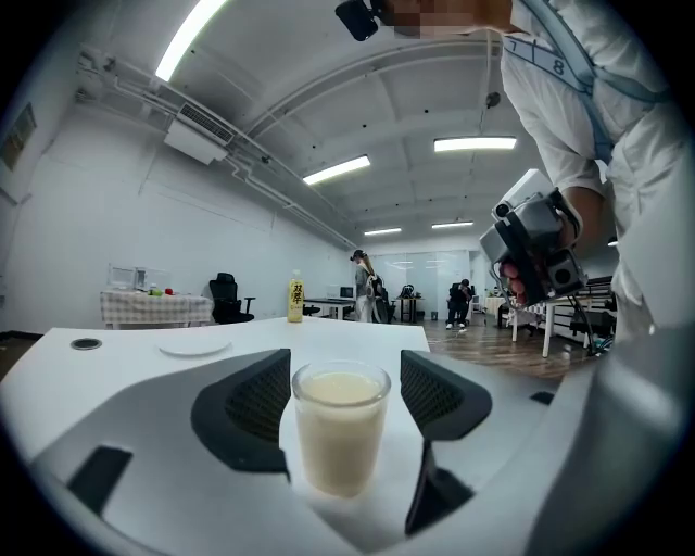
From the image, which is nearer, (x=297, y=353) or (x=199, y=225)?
(x=297, y=353)

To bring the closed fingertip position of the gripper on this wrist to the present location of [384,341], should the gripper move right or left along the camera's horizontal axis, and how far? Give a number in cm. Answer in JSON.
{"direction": "right", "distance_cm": 9.9}

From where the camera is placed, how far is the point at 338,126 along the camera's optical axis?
2.222 metres

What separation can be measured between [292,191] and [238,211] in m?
1.529

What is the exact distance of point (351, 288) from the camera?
2555 mm

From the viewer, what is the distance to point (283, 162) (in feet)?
10.029

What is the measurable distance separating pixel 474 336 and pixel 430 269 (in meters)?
2.912

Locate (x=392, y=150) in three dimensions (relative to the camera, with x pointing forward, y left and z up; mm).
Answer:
(2762, -915, 2546)

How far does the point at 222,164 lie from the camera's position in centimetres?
223.8

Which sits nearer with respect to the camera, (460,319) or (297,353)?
(297,353)

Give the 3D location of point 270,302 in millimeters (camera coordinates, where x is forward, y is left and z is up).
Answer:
(3478, 1714, -583)

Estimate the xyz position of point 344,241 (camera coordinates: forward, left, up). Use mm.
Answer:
(5792, 82, 1258)

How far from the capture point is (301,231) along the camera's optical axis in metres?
4.382

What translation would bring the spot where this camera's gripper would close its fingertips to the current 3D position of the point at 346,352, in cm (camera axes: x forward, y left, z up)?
(24.5, 0.8, -12.0)

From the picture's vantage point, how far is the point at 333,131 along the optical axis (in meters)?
2.337

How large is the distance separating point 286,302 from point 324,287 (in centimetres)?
169.1

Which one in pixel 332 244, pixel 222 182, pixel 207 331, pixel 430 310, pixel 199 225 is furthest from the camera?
pixel 332 244

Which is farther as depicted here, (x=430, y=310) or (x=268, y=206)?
(x=430, y=310)

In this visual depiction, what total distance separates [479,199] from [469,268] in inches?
89.53

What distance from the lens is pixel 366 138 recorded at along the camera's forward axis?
2.475m

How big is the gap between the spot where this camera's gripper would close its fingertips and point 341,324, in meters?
0.576

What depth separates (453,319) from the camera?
3879mm

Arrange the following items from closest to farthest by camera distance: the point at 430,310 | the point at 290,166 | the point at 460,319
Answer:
the point at 290,166, the point at 460,319, the point at 430,310

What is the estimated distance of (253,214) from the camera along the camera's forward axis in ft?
9.960

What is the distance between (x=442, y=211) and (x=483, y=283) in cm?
309.9

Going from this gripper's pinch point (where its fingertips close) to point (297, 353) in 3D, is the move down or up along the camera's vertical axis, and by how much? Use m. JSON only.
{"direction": "down", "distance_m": 0.113}

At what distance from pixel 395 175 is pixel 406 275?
10.961 feet
